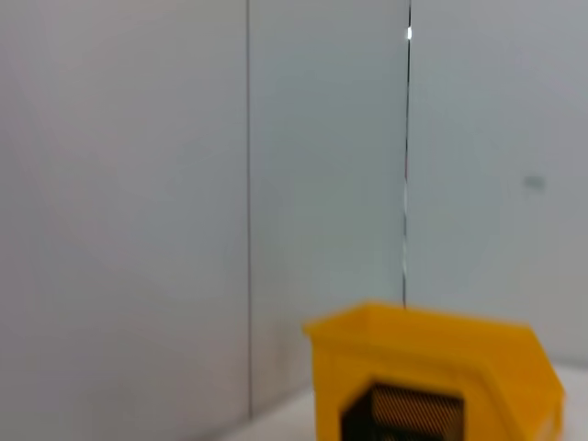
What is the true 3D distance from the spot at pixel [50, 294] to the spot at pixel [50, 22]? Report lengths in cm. 20.5 centimeters
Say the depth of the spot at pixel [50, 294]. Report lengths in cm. 43.2 centimeters
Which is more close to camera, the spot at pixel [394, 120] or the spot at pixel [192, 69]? the spot at pixel [192, 69]
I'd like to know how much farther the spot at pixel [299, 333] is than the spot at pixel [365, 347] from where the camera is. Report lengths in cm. 18.1 centimeters
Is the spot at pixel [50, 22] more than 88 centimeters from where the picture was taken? no
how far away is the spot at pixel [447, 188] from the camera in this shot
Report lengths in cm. 88.6 centimeters
